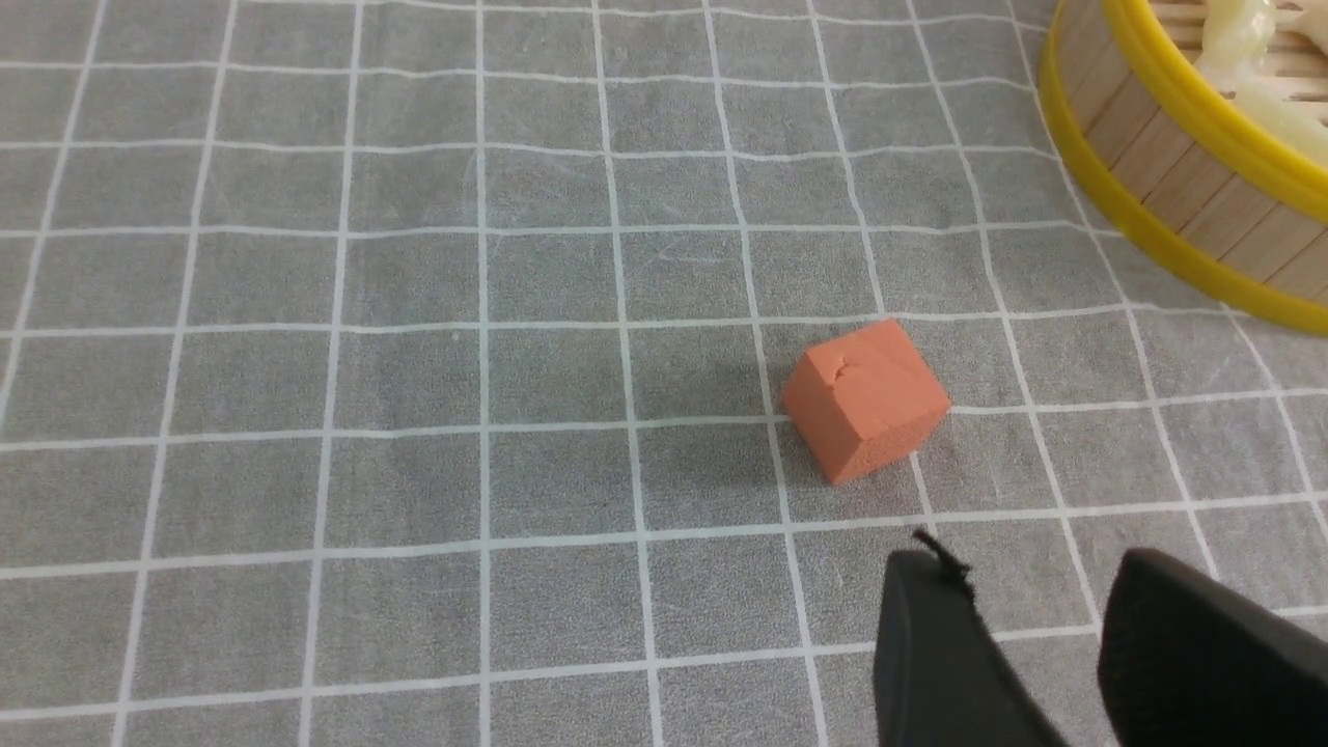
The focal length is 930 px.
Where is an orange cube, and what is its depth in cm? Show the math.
Location: (864, 395)
Edge pixels: (802, 435), (925, 362)
Size in the image = sqrt((925 - 802)^2 + (435 - 362)^2) = 143 px
Physical size ≈ 4.7 cm
Depth = focal length * physical size / size in the image = 930 * 4.7 / 143 = 30.6 cm
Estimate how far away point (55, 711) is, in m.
0.249
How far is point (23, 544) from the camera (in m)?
0.268
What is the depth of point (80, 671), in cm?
25.4
